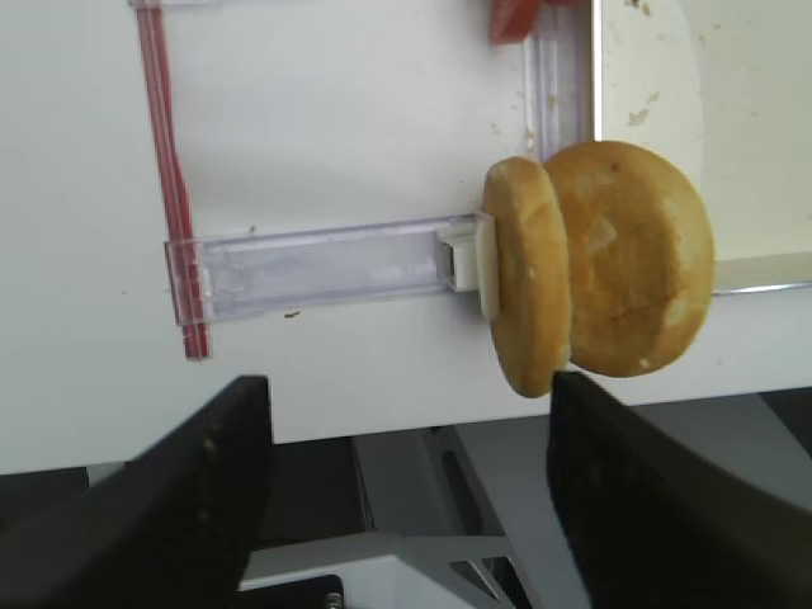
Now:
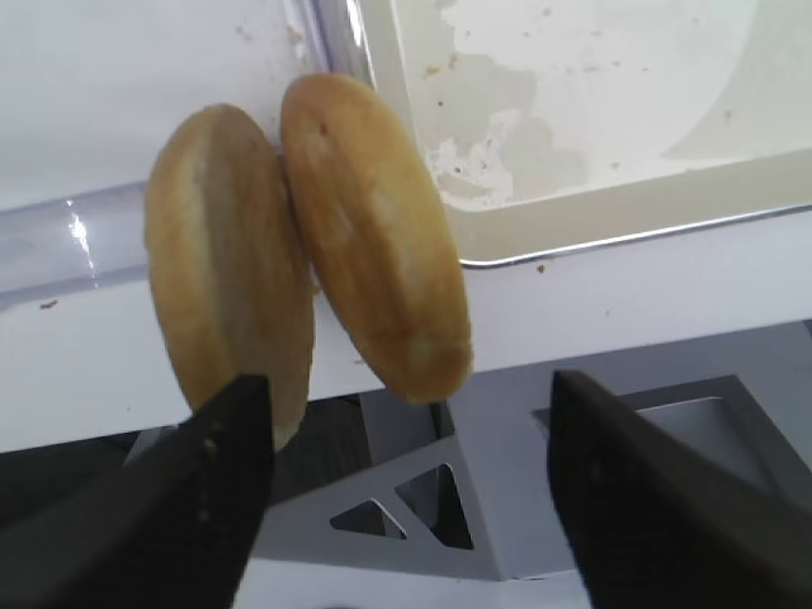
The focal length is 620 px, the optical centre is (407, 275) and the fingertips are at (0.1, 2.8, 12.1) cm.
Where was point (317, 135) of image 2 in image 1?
[602, 173]
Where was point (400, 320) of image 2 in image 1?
[663, 289]
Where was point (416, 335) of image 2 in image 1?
[678, 297]
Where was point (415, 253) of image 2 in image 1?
[690, 235]
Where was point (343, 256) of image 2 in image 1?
[590, 263]
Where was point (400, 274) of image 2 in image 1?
[678, 249]
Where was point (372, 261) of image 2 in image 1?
[639, 252]
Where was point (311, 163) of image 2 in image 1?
[578, 196]
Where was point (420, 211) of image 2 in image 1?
[695, 210]
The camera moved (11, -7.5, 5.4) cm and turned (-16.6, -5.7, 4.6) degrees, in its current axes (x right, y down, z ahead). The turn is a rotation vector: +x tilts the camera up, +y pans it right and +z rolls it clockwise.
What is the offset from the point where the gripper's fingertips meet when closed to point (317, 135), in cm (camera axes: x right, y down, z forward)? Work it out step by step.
Same point in image 1: (602, 173)
Lens distortion: small
Without the rotation = (602, 173) rotated by (16.6, 5.7, -4.6) degrees = (679, -56)
Shift in x = 679 - 317 = 362 px
Pixels from centre = 679 - 407 = 272 px
Depth = (focal length * move right - pixels from centre * move ahead) / shift = (620 * 11 - 272 * 5.4) / 362 = (6820 - 1468.8) / 362 = 5351.2 / 362 = 14.8 cm
Right of the camera = (x - centre x) * depth / focal length = (317 - 407) * 14.8 / 620 = -2.1 cm
Down from the camera = (y - centre y) * depth / focal length = (135 - 275) * 14.8 / 620 = -3.3 cm
From the fingertips = (right, down, depth) - fingertips = (-2.1, -3.3, 14.8) - (0.1, 2.8, 12.1) = (-2.2, -6.1, 2.7) cm
Would closing now pinch that exact spot? no
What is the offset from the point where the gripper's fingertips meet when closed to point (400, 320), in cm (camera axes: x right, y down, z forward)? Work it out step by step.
Same point in image 1: (663, 289)
Lens distortion: small
Without the rotation = (663, 289) rotated by (16.6, 5.7, -4.6) degrees = (745, 76)
Shift in x = 745 - 400 = 345 px
Pixels from centre = 745 - 407 = 338 px
Depth = (focal length * move right - pixels from centre * move ahead) / shift = (620 * 11 - 338 * 5.4) / 345 = (6820 - 1825.2) / 345 = 4994.8 / 345 = 14.5 cm
Right of the camera = (x - centre x) * depth / focal length = (400 - 407) * 14.5 / 620 = -0.2 cm
Down from the camera = (y - centre y) * depth / focal length = (320 - 275) * 14.5 / 620 = 1.1 cm
From the fingertips = (right, down, depth) - fingertips = (-0.2, 1.1, 14.5) - (0.1, 2.8, 12.1) = (-0.3, -1.7, 2.4) cm
Would closing now pinch that exact spot? no
